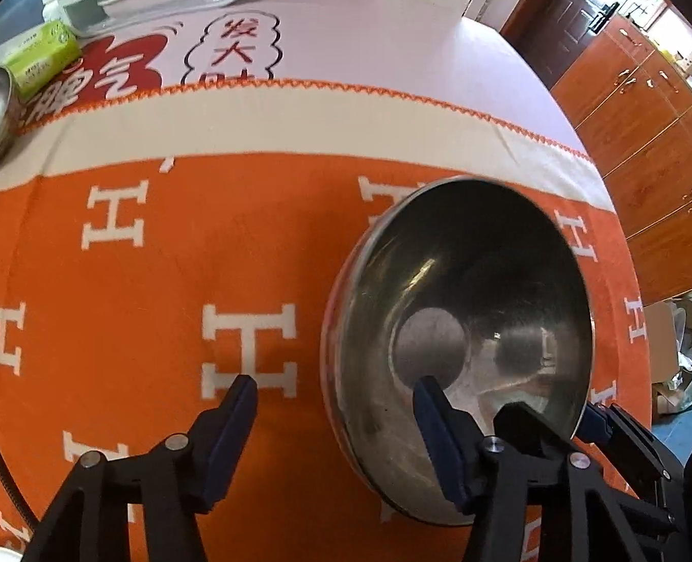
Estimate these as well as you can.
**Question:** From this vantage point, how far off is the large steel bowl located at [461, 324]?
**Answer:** About 0.143 metres.

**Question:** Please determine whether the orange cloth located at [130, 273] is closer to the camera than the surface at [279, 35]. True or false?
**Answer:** True.

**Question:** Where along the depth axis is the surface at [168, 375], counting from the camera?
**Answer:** Maybe 0.127 metres.

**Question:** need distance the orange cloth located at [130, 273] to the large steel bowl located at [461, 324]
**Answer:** It comes to 0.172 metres.

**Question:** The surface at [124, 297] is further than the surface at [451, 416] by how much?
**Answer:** Approximately 0.054 metres.

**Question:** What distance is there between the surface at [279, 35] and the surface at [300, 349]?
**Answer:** Best guess: 0.290 metres.

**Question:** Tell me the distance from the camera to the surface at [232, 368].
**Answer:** About 0.136 metres.

